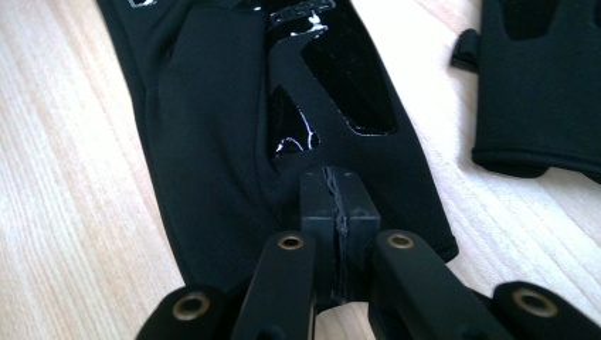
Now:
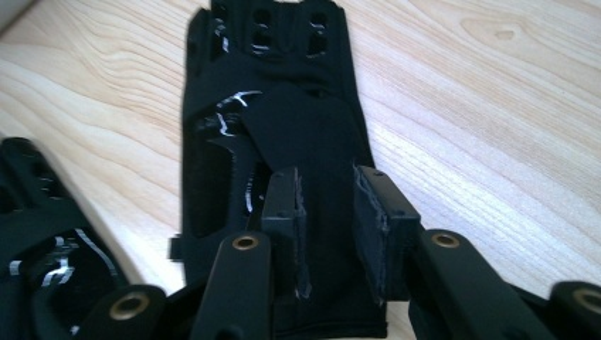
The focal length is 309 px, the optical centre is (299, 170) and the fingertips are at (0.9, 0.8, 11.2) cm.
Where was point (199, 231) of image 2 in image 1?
[513, 34]
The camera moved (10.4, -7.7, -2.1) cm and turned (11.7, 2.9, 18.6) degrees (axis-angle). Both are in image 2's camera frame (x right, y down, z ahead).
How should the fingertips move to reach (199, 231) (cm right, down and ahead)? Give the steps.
In image 1: (513, 34)
Lens distortion: small
With the camera's turn undone = (513, 34) rotated by (-11.7, -2.9, -18.6) degrees = (436, 55)
Shift in x = 436 - 199 = 237 px
Pixels from centre = 436 - 299 = 137 px
Depth = (focal length * move right - pixels from centre * move ahead) / shift = (309 * 10.4 - 137 * (-2.1)) / 237 = (3213.6 - (-287.7)) / 237 = 3501.3 / 237 = 14.8 cm
Right of the camera = (x - centre x) * depth / focal length = (199 - 299) * 14.8 / 309 = -4.8 cm
Down from the camera = (y - centre y) * depth / focal length = (231 - 170) * 14.8 / 309 = 2.9 cm
Offset = (right, down, depth) - fingertips = (-4.8, 2.9, 14.8) - (0.9, 0.8, 11.2) = (-5.7, 2.1, 3.6) cm
Would closing now pinch that exact spot? no
